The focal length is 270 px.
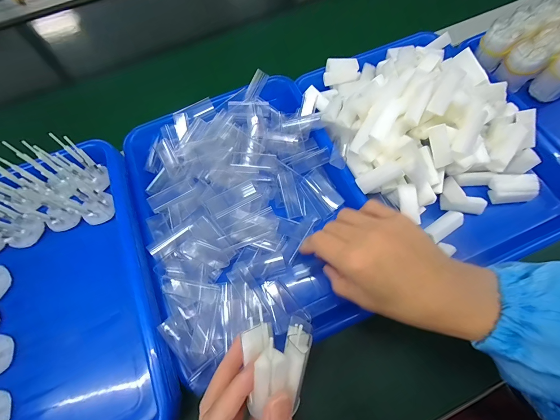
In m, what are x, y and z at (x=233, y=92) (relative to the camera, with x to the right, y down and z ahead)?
(-0.063, -0.160, 0.369)

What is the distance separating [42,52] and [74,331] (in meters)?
1.09

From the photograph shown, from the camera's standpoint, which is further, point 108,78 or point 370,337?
point 108,78

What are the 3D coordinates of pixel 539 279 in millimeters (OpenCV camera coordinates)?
(178, 48, 186)

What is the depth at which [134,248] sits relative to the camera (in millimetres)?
282

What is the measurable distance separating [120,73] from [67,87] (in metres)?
0.20

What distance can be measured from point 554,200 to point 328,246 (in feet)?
1.00

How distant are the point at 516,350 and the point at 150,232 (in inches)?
13.31

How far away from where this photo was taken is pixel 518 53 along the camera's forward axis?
0.34 metres

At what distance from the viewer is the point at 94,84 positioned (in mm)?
1061

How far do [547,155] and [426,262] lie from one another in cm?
26.5

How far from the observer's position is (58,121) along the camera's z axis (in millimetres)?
1012

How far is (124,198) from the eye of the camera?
310 millimetres

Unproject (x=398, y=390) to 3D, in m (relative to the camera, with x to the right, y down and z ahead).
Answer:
(0.120, 0.183, 0.273)

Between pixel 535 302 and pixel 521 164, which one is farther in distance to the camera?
pixel 521 164

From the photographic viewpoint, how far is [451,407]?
10.02 inches

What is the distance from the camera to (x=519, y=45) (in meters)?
0.34

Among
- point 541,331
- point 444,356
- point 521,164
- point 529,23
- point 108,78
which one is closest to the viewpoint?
point 541,331

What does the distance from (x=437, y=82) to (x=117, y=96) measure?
121.0 cm

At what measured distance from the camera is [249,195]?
32.5 cm

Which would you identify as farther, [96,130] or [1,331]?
[96,130]

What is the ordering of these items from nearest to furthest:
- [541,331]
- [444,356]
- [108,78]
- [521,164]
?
[541,331], [444,356], [521,164], [108,78]

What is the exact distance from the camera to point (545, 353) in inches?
6.80
